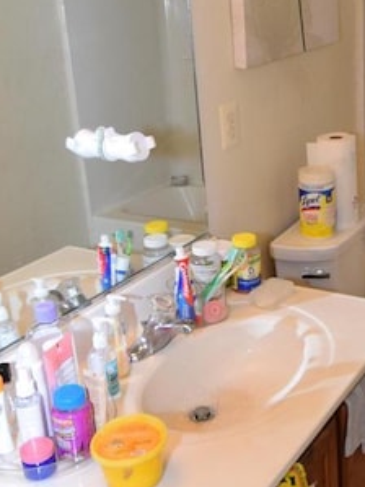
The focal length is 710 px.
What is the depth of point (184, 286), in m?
1.499
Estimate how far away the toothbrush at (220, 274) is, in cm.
156.8
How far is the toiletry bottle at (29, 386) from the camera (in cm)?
108.3
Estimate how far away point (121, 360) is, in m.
1.231
